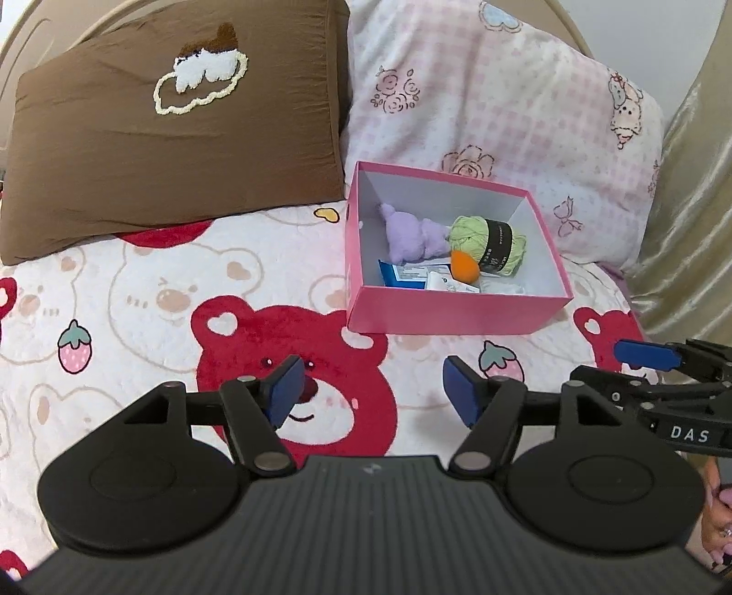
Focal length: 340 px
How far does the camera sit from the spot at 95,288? ~371 mm
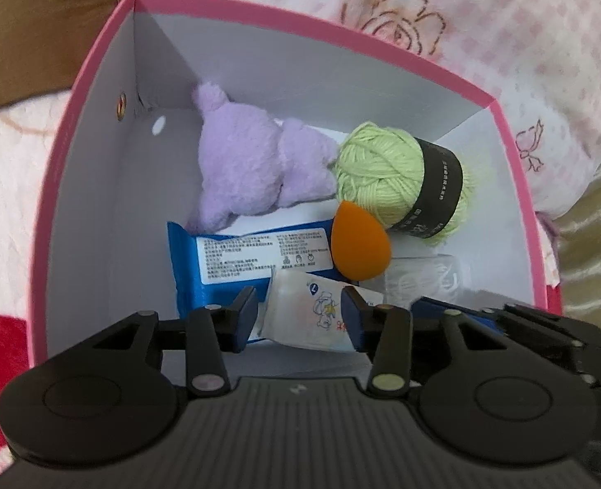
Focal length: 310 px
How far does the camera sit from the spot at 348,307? ~126 mm
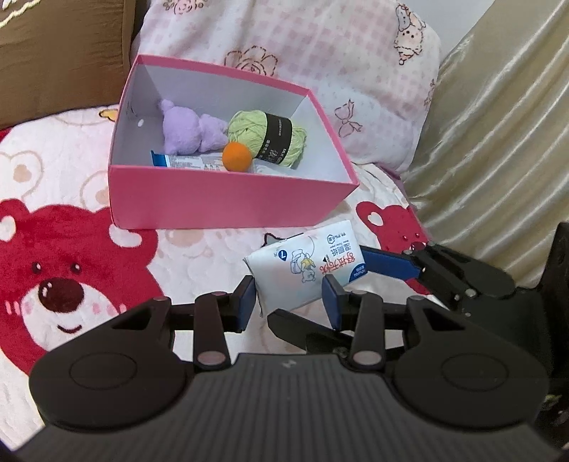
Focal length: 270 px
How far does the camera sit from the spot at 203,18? ~295 mm
